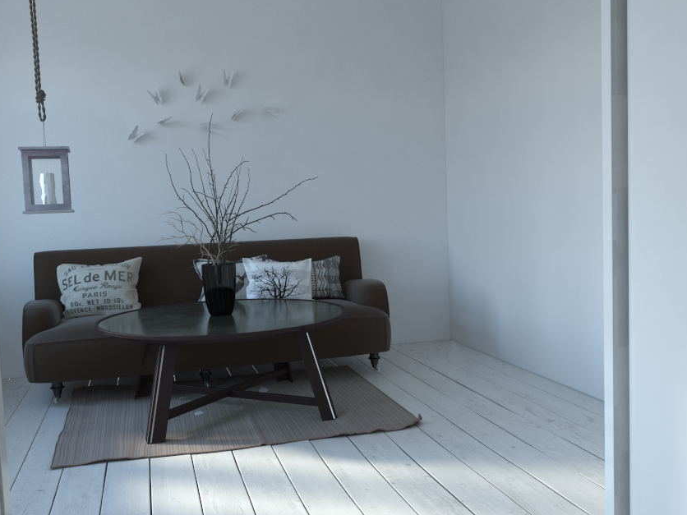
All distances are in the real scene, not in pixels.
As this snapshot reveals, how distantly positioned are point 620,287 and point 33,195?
282 centimetres

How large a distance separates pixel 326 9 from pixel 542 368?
9.45 ft

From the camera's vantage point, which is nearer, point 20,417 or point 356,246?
point 20,417

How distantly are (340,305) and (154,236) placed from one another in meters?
1.65

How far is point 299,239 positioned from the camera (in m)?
5.04

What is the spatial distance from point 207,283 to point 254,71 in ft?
6.41

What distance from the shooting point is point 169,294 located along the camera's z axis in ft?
15.5

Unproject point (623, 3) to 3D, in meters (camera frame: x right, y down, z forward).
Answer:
(0.61, -0.55, 1.60)

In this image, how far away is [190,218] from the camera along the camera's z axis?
5.02m

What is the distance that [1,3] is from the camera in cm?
463

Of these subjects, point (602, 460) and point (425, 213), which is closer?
point (602, 460)

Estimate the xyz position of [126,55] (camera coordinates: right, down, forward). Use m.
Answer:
(-1.44, -1.35, 4.85)

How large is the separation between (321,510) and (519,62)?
9.83 feet

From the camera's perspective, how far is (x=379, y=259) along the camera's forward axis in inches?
213

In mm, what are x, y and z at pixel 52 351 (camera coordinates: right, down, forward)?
(-1581, 508, 3921)

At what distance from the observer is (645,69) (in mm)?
1509

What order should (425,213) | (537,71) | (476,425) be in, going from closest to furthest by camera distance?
(476,425) < (537,71) < (425,213)

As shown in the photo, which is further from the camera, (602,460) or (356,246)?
(356,246)

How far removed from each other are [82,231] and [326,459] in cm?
267

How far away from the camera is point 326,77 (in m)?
5.22

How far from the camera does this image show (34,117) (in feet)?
15.5

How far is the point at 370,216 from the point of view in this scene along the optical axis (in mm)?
5367

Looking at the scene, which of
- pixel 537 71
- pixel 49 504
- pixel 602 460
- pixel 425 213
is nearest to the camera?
pixel 49 504
